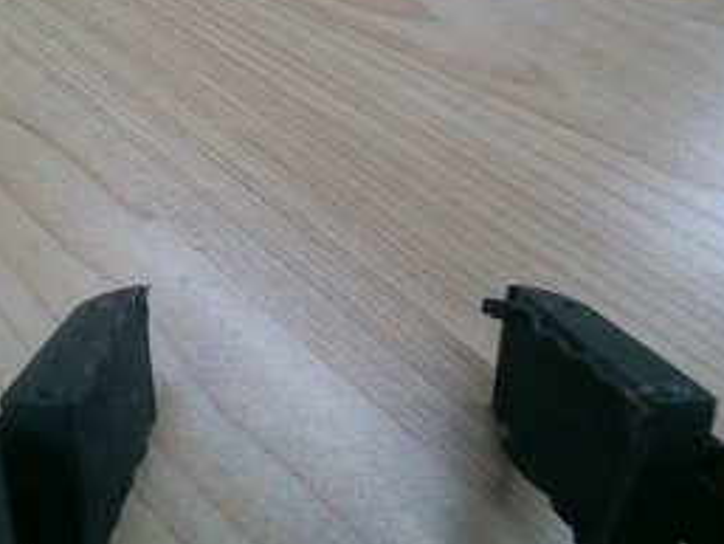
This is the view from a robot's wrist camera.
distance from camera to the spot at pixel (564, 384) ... 3.1 inches
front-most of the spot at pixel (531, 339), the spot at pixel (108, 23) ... The spot at pixel (531, 339)
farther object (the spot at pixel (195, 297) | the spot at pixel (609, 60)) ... The spot at pixel (609, 60)
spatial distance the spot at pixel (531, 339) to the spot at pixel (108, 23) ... 5.4 inches
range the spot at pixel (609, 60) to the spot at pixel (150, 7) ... 4.7 inches
